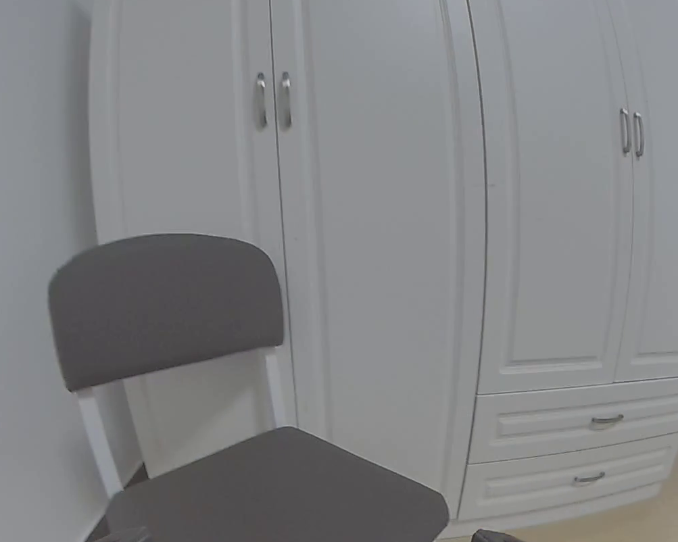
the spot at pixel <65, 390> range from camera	0.70 meters
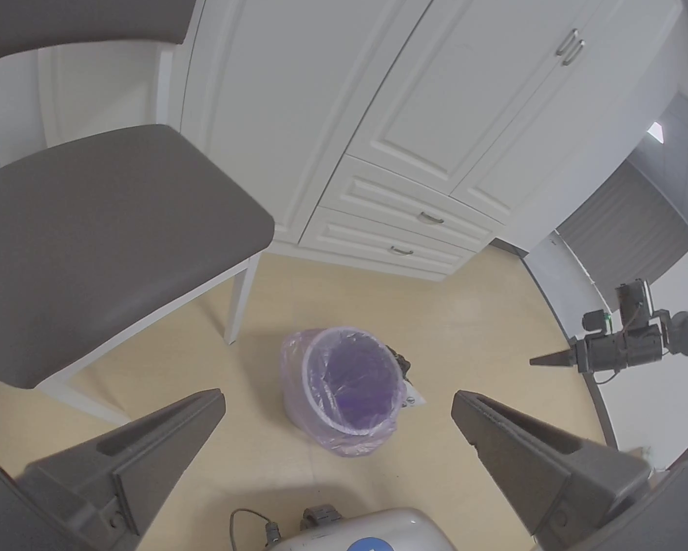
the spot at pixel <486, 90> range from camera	0.50 meters
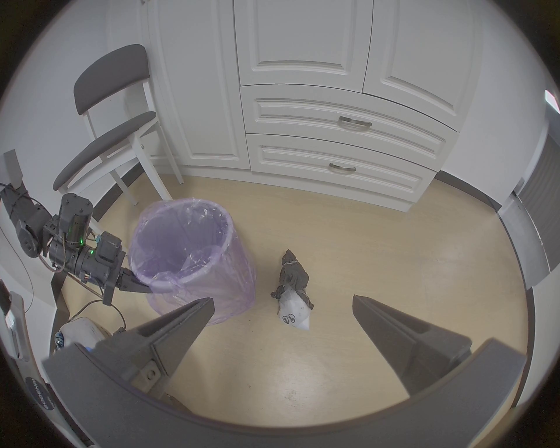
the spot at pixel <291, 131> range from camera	0.50 meters
